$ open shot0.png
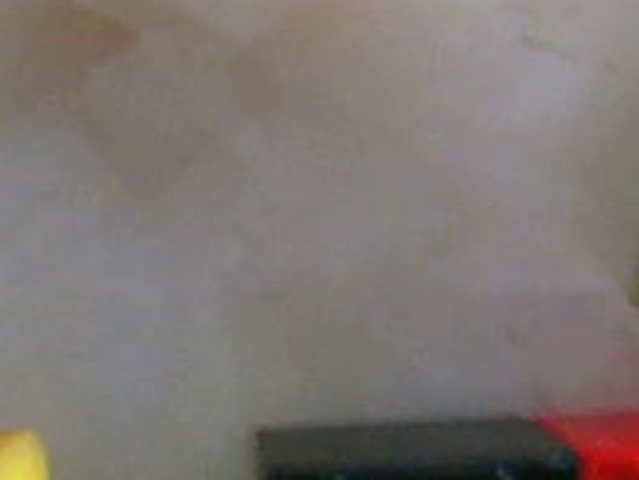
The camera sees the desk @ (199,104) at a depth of one hundred fifteen millimetres.
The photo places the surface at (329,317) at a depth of one hundred seventeen millimetres.
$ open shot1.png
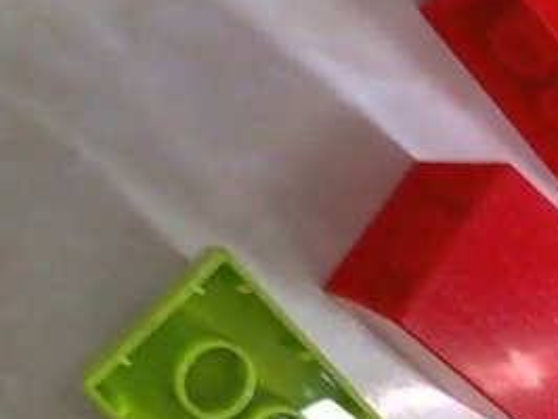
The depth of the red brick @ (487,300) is one hundred thirty-three millimetres.
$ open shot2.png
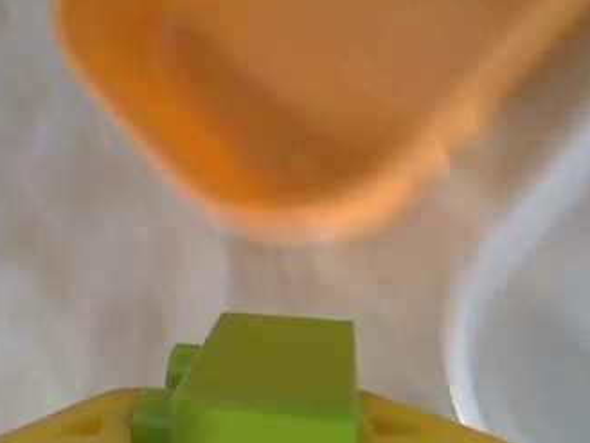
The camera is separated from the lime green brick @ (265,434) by sixty-five millimetres.
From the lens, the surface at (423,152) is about two hundred millimetres away.
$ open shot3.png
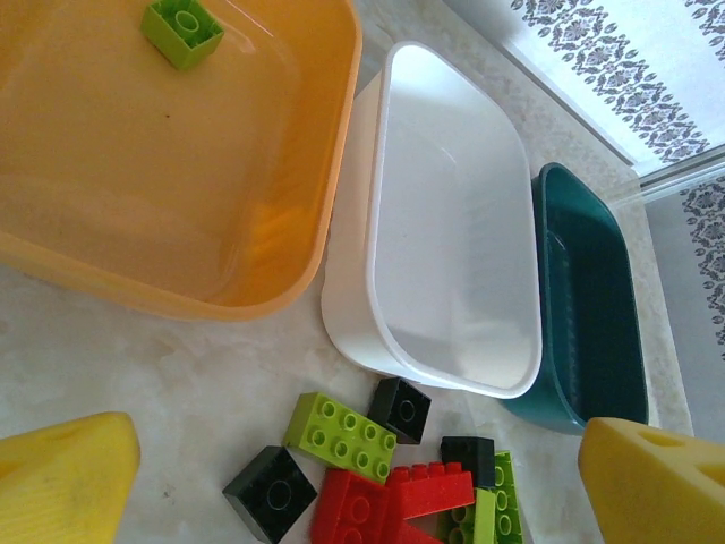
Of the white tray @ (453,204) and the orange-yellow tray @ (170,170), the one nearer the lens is the orange-yellow tray.
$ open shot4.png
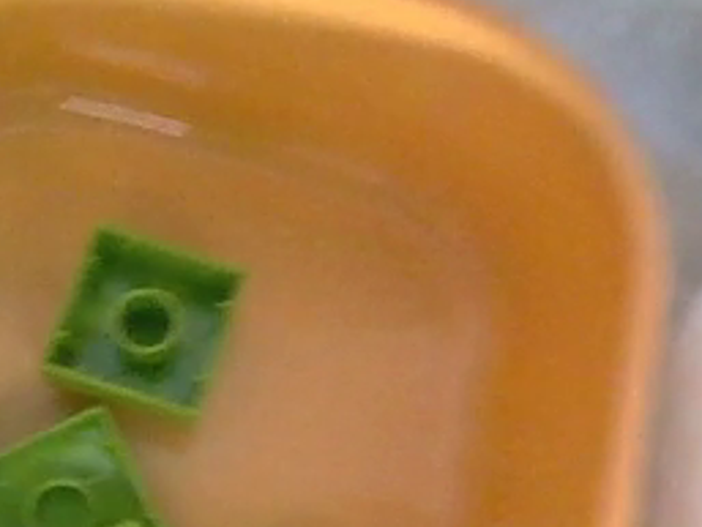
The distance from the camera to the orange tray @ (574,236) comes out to two hundred sixteen millimetres.
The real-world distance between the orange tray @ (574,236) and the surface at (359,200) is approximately fifty-seven millimetres.
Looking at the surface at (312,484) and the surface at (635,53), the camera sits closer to the surface at (312,484).
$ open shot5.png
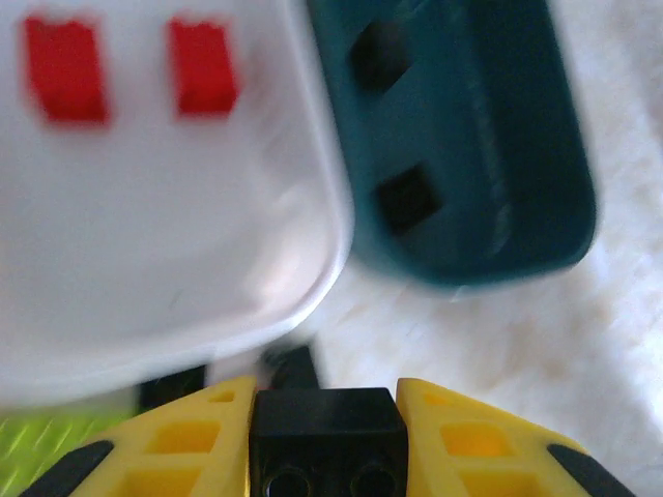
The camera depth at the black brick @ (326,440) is sixty-eight millimetres.
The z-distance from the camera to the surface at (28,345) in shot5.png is one hundred eighty-five millimetres.
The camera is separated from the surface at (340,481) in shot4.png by two hundred thirty-four millimetres.
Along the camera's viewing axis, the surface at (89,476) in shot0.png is one hundred fourteen millimetres out.
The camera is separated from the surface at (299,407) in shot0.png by one hundred seventeen millimetres.
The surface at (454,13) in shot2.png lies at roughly two hundred seventy-one millimetres from the camera.
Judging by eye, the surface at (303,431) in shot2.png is sixty-five millimetres from the camera.
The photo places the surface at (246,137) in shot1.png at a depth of one hundred fifty-one millimetres.
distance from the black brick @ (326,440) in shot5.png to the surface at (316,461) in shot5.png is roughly four millimetres
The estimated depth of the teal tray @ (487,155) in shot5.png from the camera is two hundred ninety-nine millimetres.
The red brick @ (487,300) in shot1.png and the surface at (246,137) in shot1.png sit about fifty-one millimetres from each other.
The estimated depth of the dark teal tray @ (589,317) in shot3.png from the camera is four hundred sixty-seven millimetres.
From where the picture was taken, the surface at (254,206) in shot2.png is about two hundred fifteen millimetres away.
